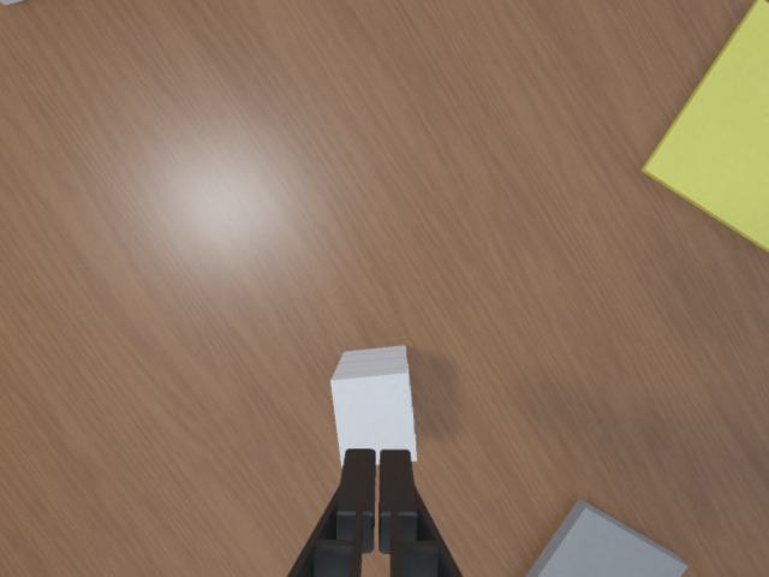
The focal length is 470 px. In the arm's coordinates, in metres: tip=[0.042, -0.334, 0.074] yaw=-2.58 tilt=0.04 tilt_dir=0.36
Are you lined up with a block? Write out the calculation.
Block: at (374, 400)
Going straight down, the gripper lands at: (388, 346)
Error right in the picture ≈ -0.005 m
Error up in the picture ≈ -0.012 m
Picture right, in the arm's axes = (cos(yaw), sin(yaw)) = (cos(-2.58), sin(-2.58)) = (-0.846, -0.533)
Picture up, in the arm's axes = (-sin(yaw), cos(yaw)) = (0.533, -0.846)
Move = error right × picture right + error up × picture up = -0.005 × (-0.846, -0.533) + (-0.012) × (0.533, -0.846) = (-0.002, 0.013) m
Goal = tip + move = (0.042, -0.334) + (-0.002, 0.013) = (0.040, -0.321) m
Distance to move = √((-0.002)² + 0.013²) = 0.013 m
Lined up (within 0.02 m)? 0.013 < 0.02, so yes
